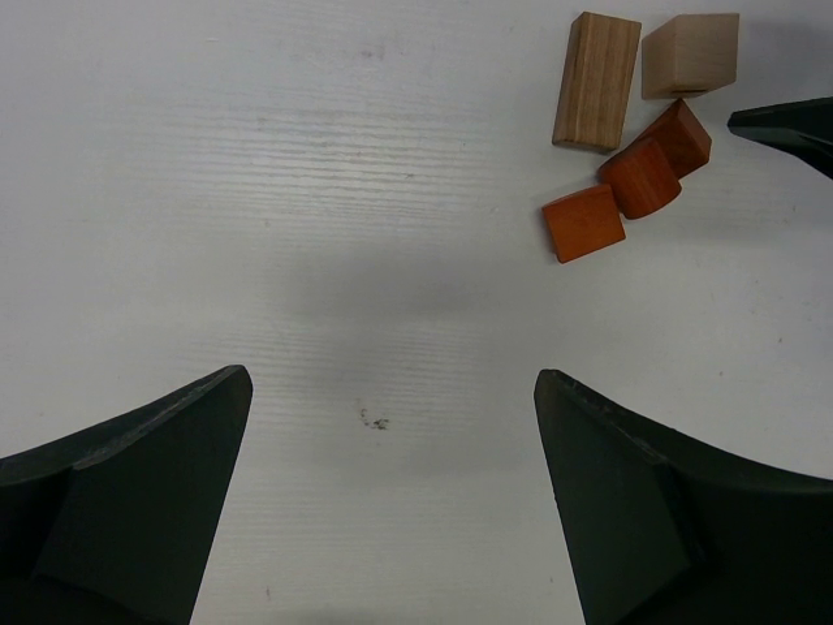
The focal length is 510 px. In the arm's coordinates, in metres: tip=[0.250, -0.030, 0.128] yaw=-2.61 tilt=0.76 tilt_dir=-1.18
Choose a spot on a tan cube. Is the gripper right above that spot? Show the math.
Tan cube: at (690, 55)
Spot straight below the gripper: (373, 323)
Error right in the image: about 0.143 m
Error up in the image: about 0.126 m
Image right, in the arm's axes = (cos(yaw), sin(yaw)) = (cos(-2.61), sin(-2.61)) = (-0.862, -0.507)
Image up, in the arm's axes = (-sin(yaw), cos(yaw)) = (0.507, -0.862)
Move = error right * image right + error up * image up = 0.143 * (-0.862, -0.507) + 0.126 * (0.507, -0.862) = (-0.059, -0.181) m
Target = tip + move = (0.250, -0.030) + (-0.059, -0.181) = (0.191, -0.211) m
Length of the move = sqrt((-0.059)^2 + (-0.181)^2) = 0.190 m
Lined up (within 0.02 m)? 0.190 >= 0.02, so no
